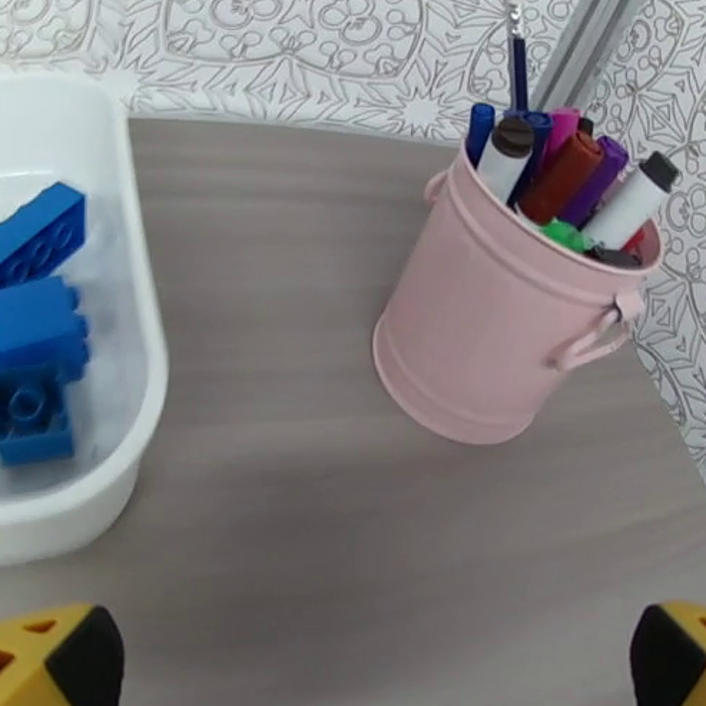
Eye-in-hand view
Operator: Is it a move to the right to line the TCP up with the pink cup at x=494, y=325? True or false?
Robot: True.
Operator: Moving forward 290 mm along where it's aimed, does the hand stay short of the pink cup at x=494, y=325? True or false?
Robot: False.
